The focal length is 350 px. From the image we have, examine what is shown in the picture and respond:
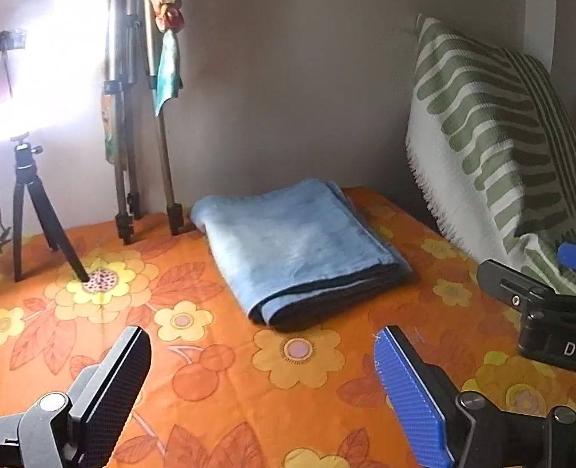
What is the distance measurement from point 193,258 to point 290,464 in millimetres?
312

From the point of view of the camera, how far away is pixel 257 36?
1.659 feet

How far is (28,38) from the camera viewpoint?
12.63 inches

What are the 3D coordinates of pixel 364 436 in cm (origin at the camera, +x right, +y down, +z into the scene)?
(6.9, 17.3, 26.2)

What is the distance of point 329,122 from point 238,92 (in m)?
0.18

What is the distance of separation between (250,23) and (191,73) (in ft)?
0.41

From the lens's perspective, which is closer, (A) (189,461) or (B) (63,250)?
(A) (189,461)

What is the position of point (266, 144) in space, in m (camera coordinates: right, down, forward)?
(-0.036, -0.157, 0.605)

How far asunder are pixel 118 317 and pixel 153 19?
15.06 inches

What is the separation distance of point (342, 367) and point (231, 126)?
41.7 cm

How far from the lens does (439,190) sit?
0.61 m

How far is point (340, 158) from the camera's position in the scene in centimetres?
67.6

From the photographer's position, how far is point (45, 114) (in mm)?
350

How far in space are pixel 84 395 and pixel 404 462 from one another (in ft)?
0.88

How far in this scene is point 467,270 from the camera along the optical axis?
0.49 meters

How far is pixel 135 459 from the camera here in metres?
0.23

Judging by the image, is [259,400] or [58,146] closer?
[259,400]

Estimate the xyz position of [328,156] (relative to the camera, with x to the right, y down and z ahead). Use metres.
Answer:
(0.078, -0.148, 0.663)

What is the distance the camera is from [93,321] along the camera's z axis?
35.6 cm

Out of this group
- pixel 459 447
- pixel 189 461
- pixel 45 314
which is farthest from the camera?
pixel 45 314

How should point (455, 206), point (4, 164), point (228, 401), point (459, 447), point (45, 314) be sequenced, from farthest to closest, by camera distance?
point (455, 206) → point (4, 164) → point (45, 314) → point (228, 401) → point (459, 447)

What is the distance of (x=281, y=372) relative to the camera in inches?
12.68

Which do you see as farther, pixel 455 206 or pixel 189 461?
pixel 455 206
